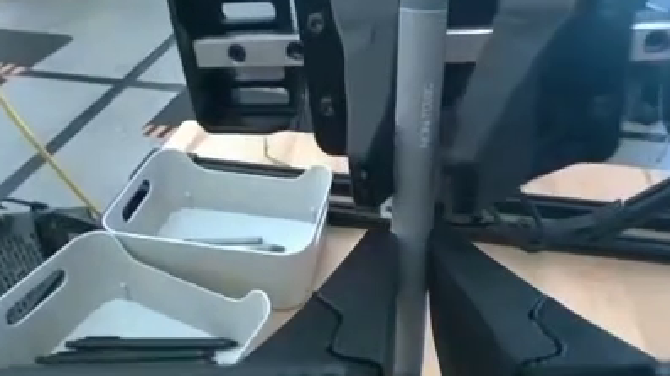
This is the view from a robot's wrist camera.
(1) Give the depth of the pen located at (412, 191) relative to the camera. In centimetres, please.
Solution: Roughly 9.3 cm.
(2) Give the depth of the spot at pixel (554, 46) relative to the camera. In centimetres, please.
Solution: Roughly 11.0 cm.
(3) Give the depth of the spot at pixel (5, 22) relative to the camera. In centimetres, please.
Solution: Roughly 338.0 cm.
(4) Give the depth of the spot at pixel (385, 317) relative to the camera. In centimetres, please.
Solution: Roughly 7.0 cm.
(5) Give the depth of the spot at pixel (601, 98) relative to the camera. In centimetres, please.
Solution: Roughly 13.4 cm.
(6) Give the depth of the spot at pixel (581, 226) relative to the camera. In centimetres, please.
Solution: Roughly 57.0 cm.
